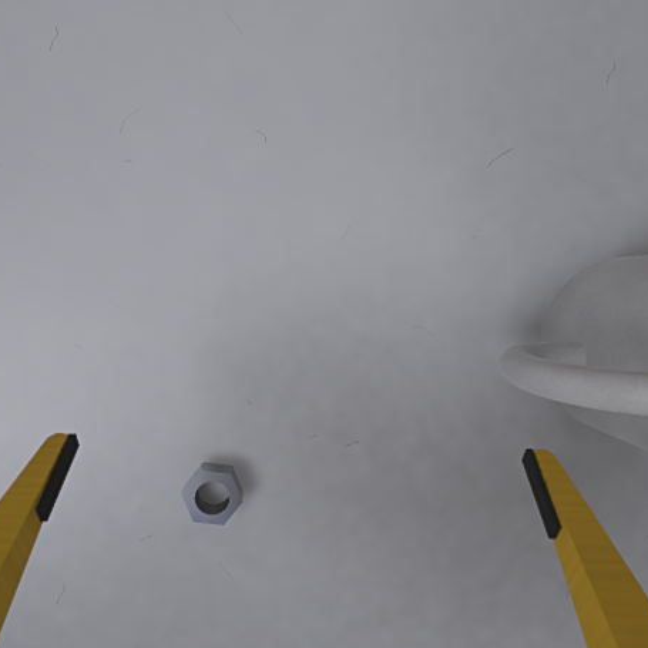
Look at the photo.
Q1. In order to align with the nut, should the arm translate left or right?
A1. left

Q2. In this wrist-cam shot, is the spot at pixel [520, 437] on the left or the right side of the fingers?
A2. right

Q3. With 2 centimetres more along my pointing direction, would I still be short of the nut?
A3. Yep

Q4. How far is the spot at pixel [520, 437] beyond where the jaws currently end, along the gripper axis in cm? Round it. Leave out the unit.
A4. 7

